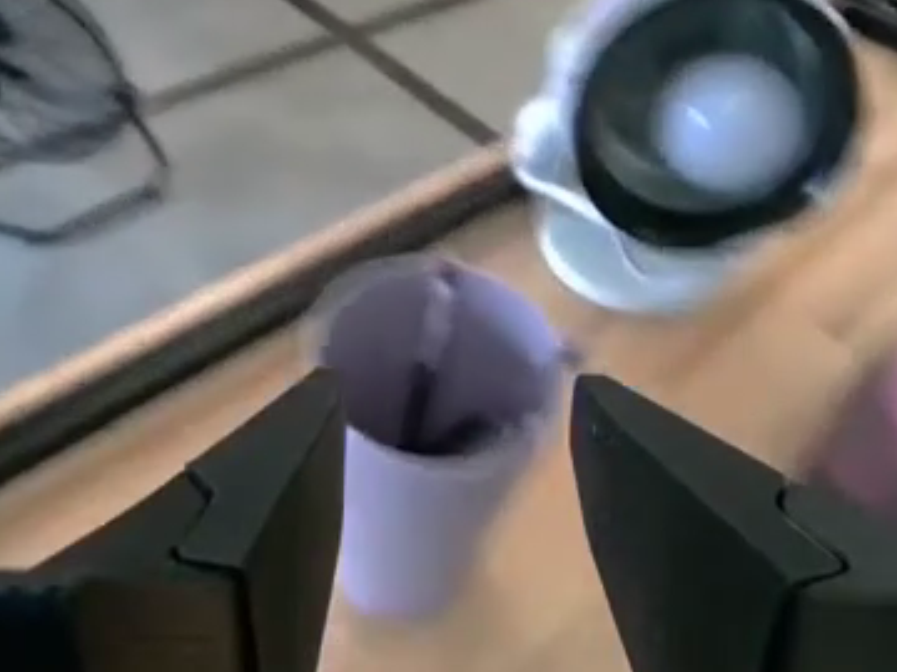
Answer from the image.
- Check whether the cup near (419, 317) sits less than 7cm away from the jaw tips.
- no
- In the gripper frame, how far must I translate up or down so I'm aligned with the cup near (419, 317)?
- 4.4cm down
